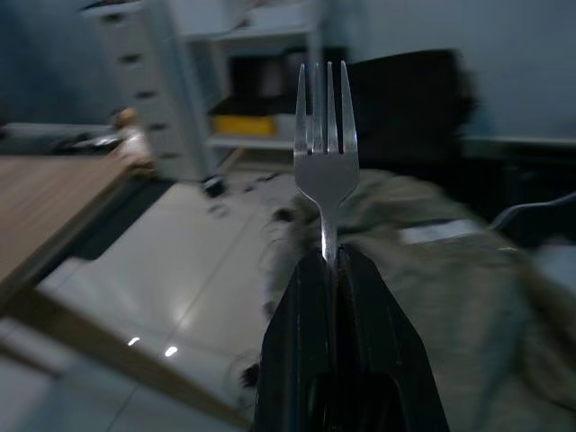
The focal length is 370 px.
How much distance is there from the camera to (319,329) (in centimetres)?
7.1

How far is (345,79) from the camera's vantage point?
14.4 cm

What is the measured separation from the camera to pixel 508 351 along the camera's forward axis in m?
0.444

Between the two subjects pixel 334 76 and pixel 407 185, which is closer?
pixel 334 76

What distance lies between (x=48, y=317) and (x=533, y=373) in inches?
22.91

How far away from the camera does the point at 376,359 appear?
0.214ft

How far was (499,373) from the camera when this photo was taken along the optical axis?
17.23 inches

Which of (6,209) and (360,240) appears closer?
(6,209)

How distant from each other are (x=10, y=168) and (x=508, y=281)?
62.4 cm

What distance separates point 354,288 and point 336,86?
0.304 feet

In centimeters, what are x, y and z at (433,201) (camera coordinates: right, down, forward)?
(22.4, -1.9, 56.0)

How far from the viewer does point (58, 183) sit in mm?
362

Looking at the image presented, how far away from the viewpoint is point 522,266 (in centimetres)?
48.4

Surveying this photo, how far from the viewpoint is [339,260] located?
0.322 ft

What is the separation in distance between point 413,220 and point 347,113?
1.547 feet

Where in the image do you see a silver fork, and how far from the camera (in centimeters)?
[326,173], 12.4 centimeters

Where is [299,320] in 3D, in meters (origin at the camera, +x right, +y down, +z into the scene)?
(0.002, 0.021, 0.073)

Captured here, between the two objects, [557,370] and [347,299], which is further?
[557,370]
